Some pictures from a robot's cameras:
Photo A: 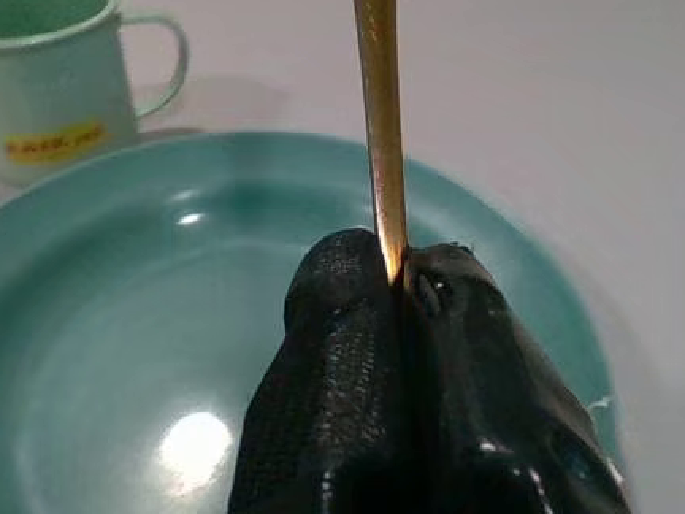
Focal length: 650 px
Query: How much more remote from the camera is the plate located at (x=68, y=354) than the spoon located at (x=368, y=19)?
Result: 0.132 metres.
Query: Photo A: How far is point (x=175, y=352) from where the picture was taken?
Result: 0.222 metres.
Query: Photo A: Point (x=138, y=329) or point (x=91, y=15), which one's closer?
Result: Point (x=138, y=329).
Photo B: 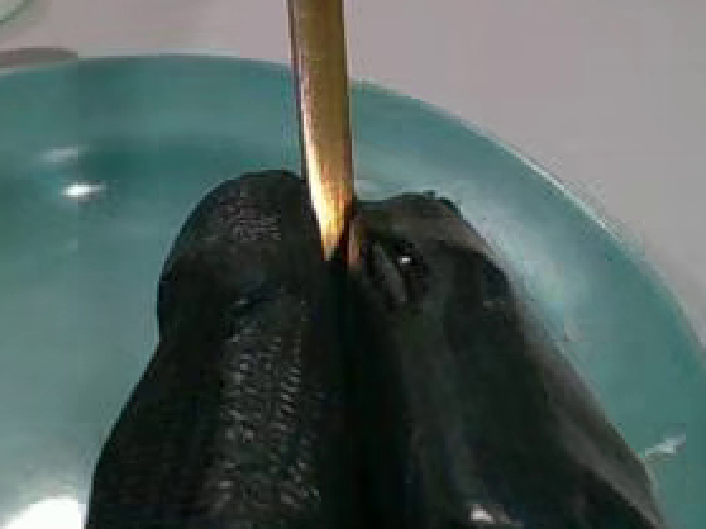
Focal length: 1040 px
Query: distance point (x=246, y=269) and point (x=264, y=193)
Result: 0.013 metres.
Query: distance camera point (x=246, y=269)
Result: 0.077 metres.
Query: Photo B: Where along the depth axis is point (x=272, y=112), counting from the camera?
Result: 0.269 metres.
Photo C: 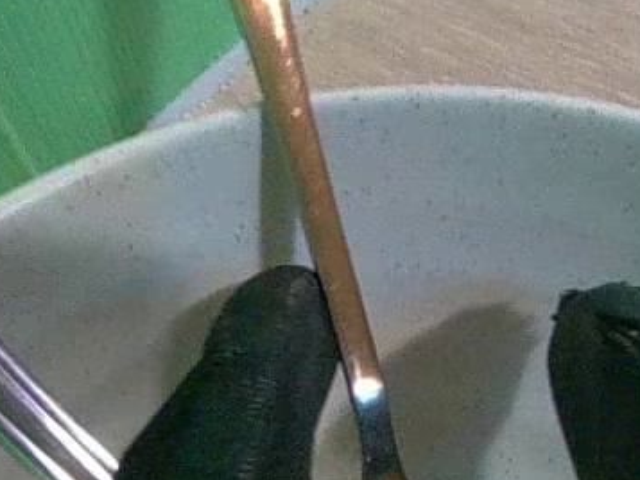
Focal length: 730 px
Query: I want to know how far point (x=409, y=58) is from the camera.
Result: 0.219 metres.
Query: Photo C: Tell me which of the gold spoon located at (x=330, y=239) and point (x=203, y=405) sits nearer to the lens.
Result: Point (x=203, y=405).
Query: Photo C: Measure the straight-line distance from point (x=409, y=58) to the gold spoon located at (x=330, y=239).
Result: 0.127 metres.
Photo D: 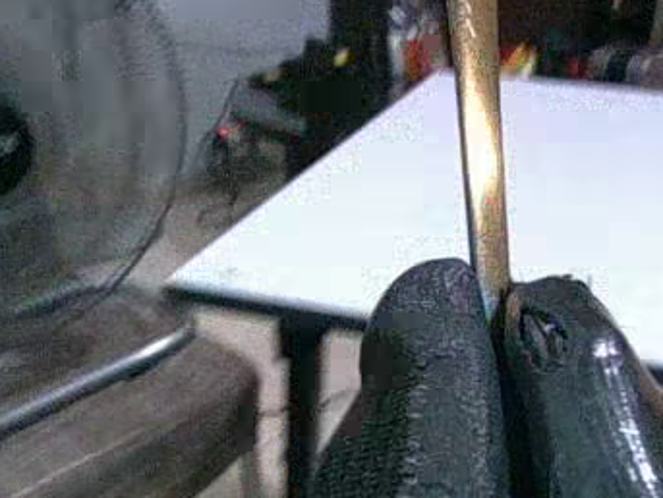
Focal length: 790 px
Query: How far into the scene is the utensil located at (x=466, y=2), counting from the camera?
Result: 0.090 metres.
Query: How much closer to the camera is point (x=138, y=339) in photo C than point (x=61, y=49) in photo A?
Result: 0.141 metres.
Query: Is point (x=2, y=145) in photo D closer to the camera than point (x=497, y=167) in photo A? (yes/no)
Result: No.
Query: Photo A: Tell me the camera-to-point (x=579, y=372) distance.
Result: 0.194 metres.
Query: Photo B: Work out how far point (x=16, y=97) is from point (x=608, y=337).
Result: 0.156 metres.
